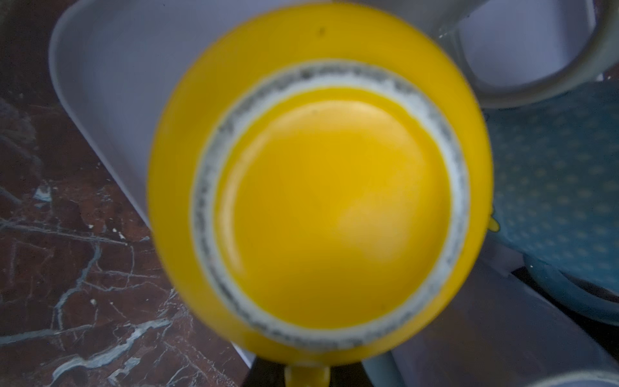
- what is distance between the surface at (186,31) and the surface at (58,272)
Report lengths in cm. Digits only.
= 18.1
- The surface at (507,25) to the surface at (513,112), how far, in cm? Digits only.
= 6.4
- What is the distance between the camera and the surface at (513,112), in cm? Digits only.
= 9.8
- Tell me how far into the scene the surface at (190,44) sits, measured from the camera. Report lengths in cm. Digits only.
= 12.2
